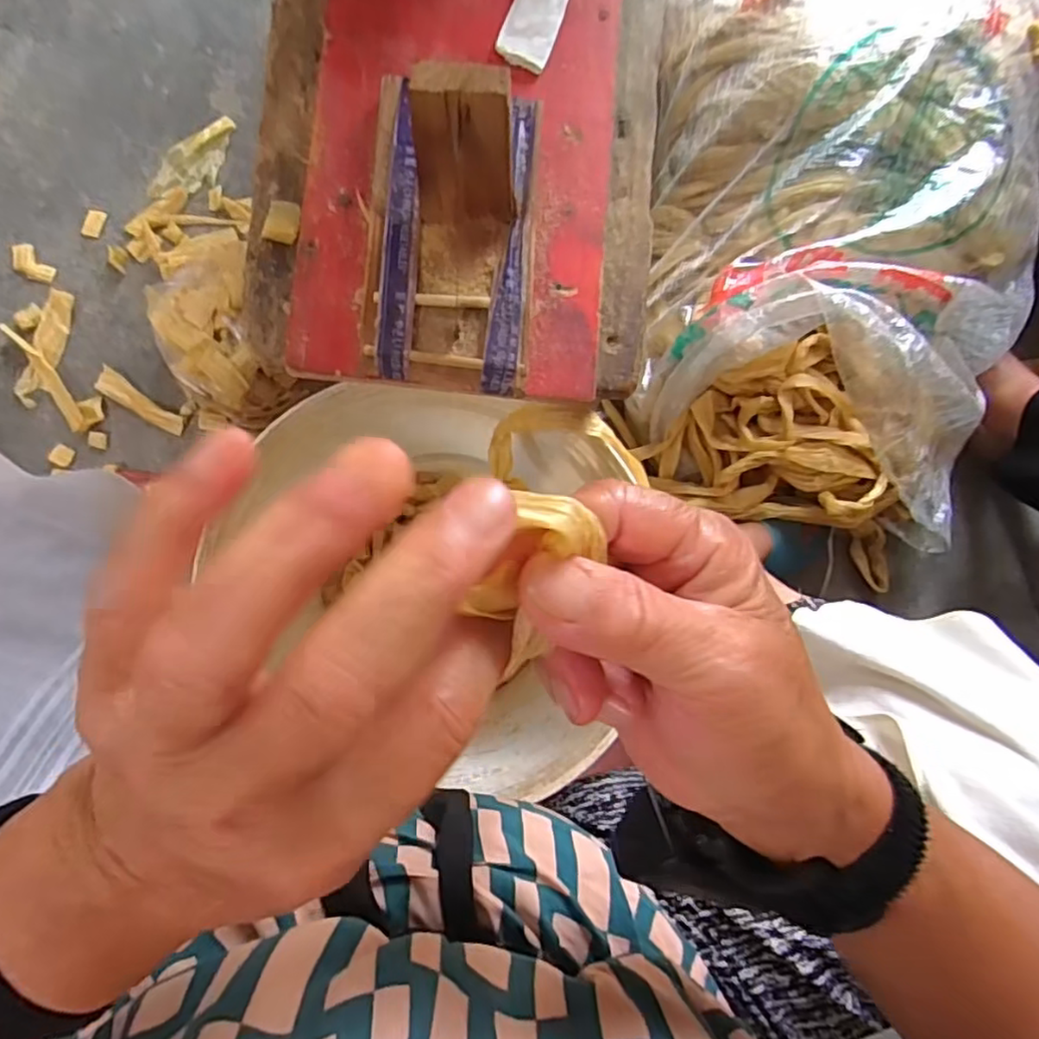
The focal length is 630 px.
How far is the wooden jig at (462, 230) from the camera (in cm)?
30.1
